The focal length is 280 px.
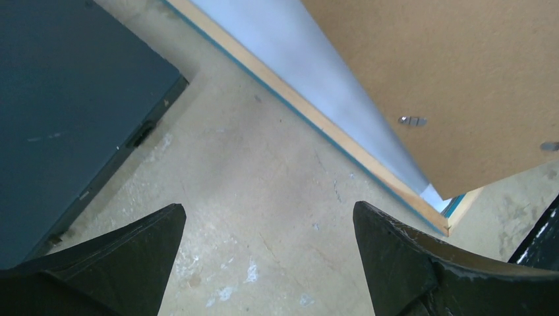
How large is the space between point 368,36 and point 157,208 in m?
0.262

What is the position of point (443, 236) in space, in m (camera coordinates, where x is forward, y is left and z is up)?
(0.342, -0.194, -0.092)

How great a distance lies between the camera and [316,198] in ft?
1.053

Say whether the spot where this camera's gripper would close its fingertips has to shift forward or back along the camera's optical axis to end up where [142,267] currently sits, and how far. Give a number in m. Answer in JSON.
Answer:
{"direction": "back", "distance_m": 0.047}

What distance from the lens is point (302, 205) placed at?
1.046 ft

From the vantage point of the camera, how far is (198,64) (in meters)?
0.301

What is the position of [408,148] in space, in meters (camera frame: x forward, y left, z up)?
(0.276, -0.122, 0.012)

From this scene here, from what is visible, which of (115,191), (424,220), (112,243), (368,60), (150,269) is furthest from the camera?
(424,220)

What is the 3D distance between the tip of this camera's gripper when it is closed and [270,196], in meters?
0.167

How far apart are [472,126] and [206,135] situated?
0.255 metres

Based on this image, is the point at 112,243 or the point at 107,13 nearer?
the point at 112,243

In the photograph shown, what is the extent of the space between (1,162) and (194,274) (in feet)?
0.653

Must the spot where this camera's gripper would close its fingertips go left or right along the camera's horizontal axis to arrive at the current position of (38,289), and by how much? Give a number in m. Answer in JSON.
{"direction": "left", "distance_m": 0.043}

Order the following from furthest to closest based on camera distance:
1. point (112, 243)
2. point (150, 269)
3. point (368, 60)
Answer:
point (368, 60) → point (150, 269) → point (112, 243)

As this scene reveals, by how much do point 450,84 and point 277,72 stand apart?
0.170m

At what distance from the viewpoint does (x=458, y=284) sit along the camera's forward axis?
63mm

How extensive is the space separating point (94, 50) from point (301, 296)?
32.2cm

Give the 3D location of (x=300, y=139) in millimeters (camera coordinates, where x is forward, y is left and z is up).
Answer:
(318, -19, 23)

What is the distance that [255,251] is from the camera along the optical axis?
1.026 ft

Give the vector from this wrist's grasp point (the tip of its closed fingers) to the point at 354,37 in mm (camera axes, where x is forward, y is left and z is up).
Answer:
(84, -66, 127)

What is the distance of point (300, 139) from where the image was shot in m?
0.318

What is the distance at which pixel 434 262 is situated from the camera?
0.076 meters

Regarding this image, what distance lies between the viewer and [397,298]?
0.094 metres

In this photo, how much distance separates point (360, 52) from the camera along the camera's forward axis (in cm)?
23.8

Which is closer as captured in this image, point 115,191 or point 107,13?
point 107,13

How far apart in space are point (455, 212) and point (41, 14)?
0.456 meters

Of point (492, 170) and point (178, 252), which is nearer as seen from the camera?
point (492, 170)
